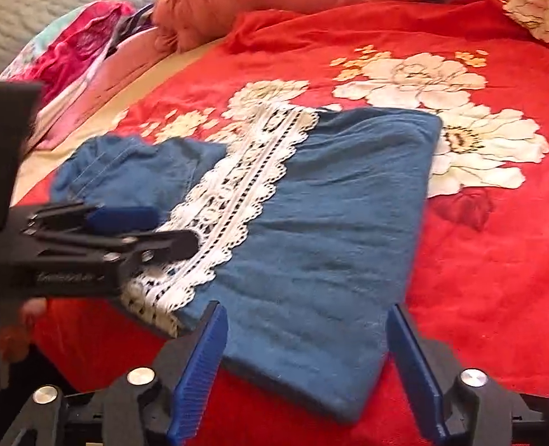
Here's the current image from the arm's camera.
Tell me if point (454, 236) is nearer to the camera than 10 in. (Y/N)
Y
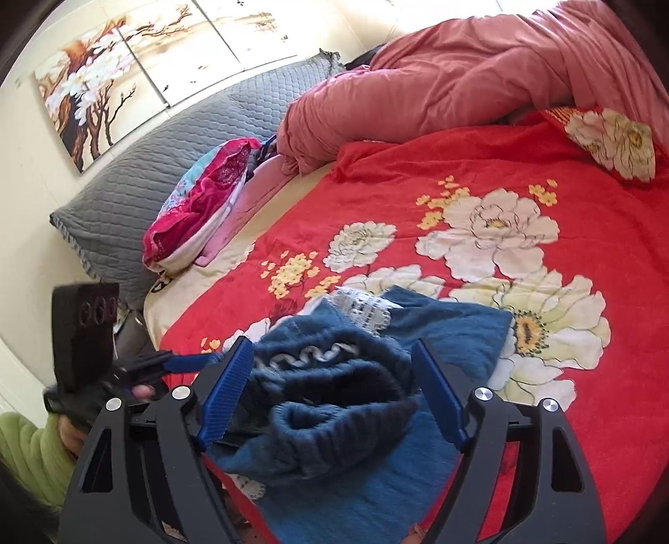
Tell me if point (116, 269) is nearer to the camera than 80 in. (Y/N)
Y
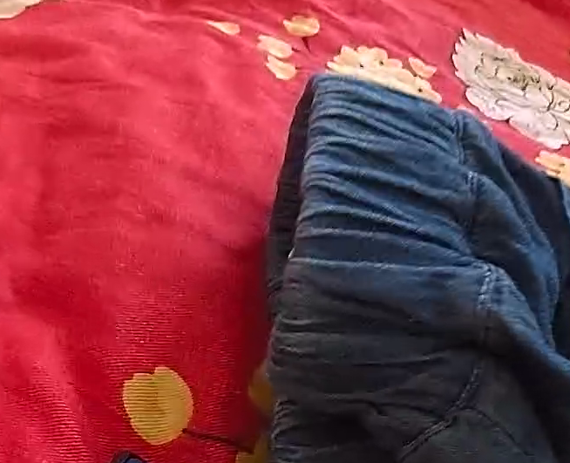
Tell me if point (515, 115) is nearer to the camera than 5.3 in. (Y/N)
N
